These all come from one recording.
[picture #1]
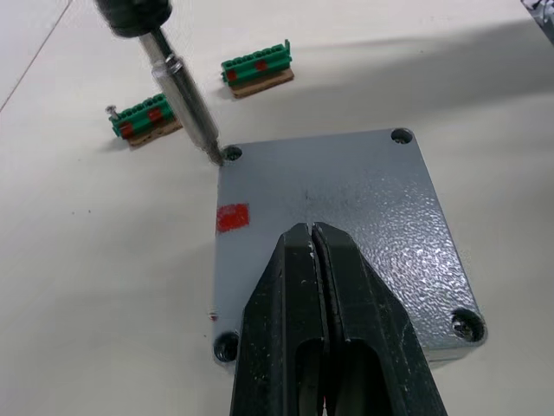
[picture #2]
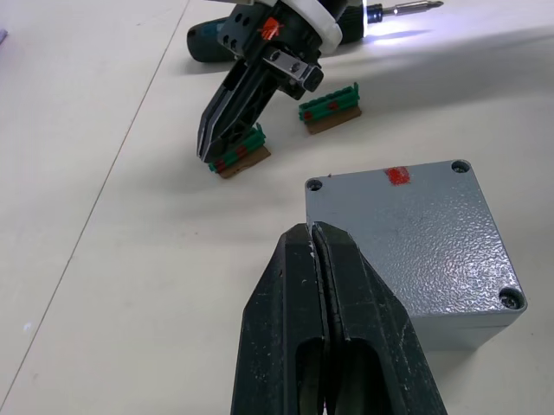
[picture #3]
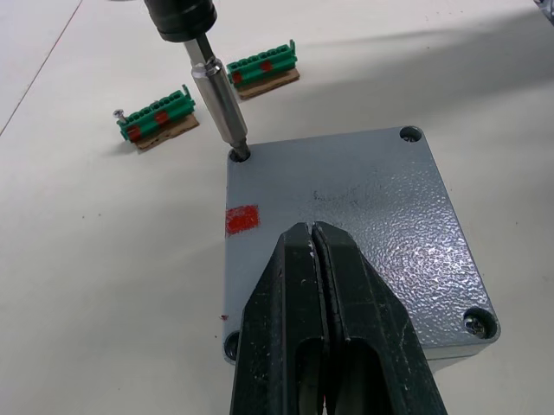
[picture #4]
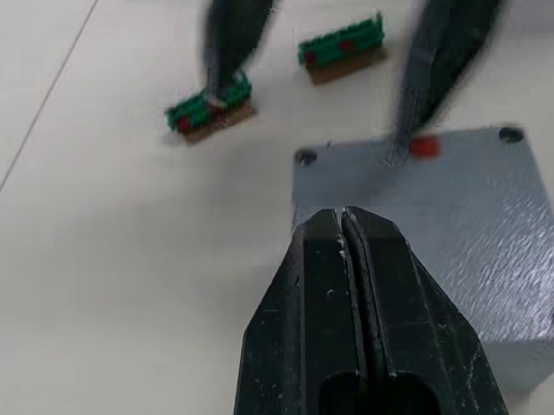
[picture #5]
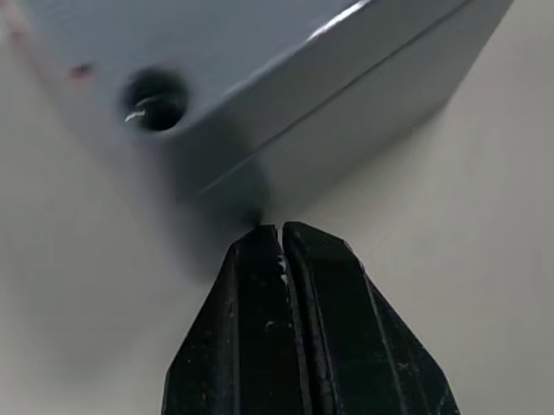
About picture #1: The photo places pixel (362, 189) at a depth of 0.111m.
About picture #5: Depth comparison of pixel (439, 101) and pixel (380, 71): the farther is pixel (439, 101).
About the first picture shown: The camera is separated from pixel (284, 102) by 0.207m.
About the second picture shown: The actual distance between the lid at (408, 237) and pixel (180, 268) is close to 0.152m.
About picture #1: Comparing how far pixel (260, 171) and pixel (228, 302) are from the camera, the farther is pixel (260, 171).
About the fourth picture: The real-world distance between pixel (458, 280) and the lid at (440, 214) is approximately 0.020m.
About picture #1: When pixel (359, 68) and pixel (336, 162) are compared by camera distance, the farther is pixel (359, 68).
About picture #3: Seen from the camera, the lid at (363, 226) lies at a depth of 0.102m.
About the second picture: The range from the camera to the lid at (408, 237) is 0.133m.
